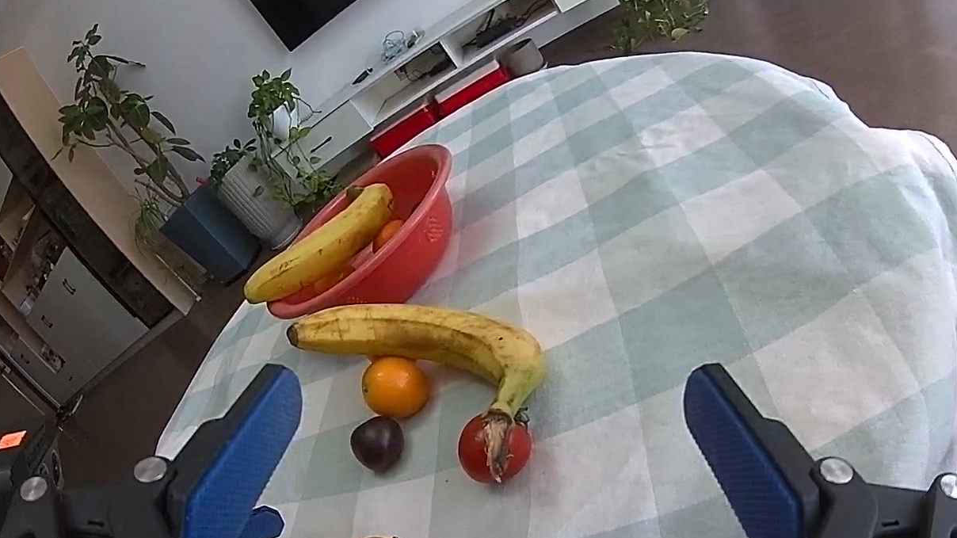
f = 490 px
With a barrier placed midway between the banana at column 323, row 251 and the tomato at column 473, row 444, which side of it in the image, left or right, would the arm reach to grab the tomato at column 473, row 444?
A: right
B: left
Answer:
A
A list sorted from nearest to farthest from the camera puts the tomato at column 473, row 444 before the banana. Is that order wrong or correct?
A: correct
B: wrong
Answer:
A
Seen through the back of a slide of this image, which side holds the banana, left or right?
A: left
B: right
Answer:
B
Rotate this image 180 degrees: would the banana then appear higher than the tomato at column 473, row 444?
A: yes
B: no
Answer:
B
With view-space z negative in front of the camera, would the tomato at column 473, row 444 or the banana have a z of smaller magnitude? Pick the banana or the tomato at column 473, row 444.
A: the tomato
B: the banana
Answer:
A
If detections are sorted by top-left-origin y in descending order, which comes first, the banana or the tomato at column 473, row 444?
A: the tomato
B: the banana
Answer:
A
